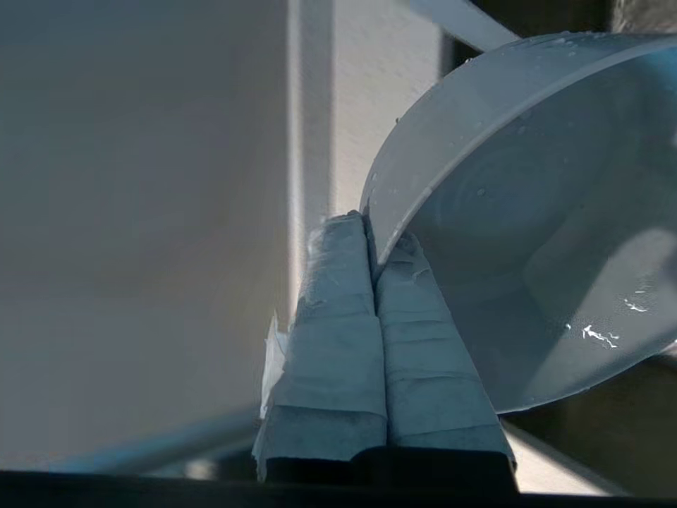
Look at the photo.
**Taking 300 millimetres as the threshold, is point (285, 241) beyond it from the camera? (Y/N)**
Y

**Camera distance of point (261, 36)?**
455 millimetres

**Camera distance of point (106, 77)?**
384 millimetres

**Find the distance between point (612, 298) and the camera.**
177 millimetres

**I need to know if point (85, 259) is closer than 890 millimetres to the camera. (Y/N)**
Y

